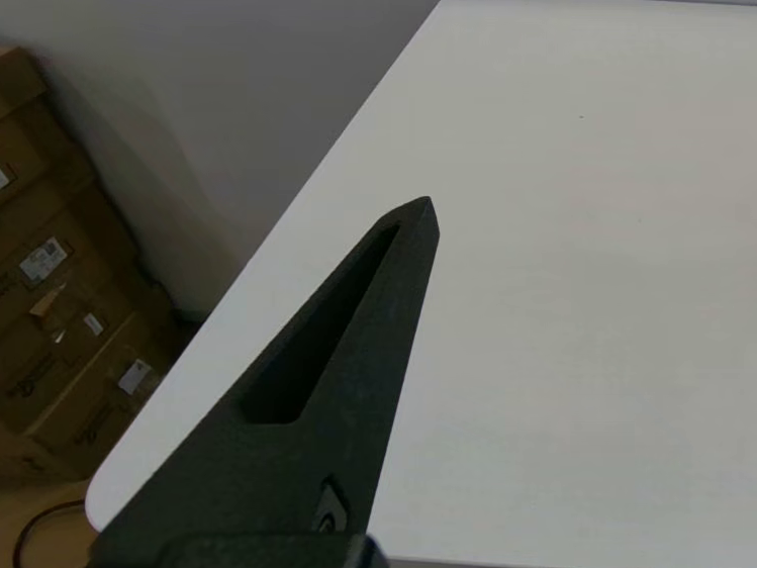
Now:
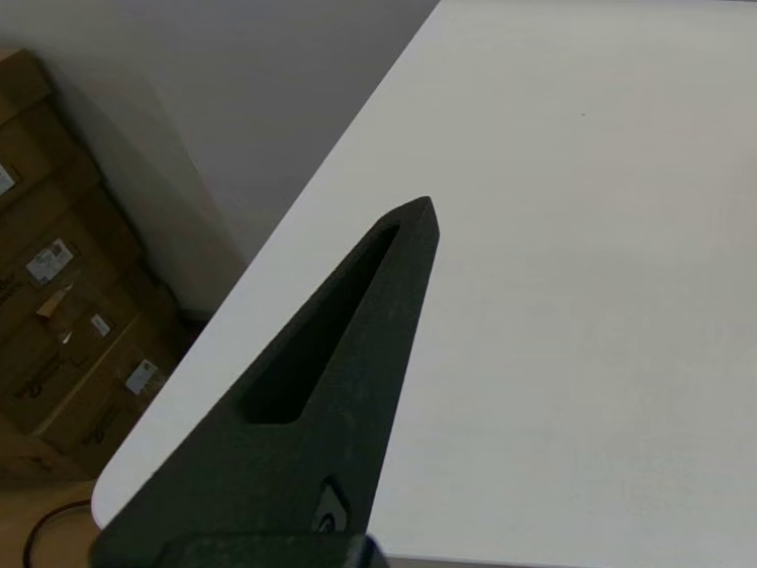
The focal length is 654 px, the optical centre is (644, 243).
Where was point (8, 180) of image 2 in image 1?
[3, 178]
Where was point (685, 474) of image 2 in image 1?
[682, 477]
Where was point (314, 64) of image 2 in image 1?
[312, 64]
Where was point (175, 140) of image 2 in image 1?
[171, 140]
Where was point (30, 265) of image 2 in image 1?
[24, 264]
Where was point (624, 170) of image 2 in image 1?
[622, 172]
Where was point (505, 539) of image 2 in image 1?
[502, 541]
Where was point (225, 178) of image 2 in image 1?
[222, 178]
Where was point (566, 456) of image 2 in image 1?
[563, 458]
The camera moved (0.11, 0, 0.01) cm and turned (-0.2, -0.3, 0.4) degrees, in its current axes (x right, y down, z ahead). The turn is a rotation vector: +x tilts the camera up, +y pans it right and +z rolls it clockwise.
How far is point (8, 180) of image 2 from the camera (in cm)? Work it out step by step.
Same point in image 1: (3, 178)
Lens distortion: small
With the camera's turn undone = (3, 178) rotated by (0.2, 0.3, -0.4) degrees = (9, 180)
Disparity in x = 9 - 8 = 1 px, too small to triangulate
Depth by eye ≈ 81.5 cm
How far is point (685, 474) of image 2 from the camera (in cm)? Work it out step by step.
Same point in image 1: (682, 477)
Lens distortion: small
With the camera's turn undone = (682, 477) rotated by (0.2, 0.3, -0.4) degrees = (687, 474)
Disparity in x = 687 - 685 = 2 px, too small to triangulate
Depth by eye ≈ 29.9 cm
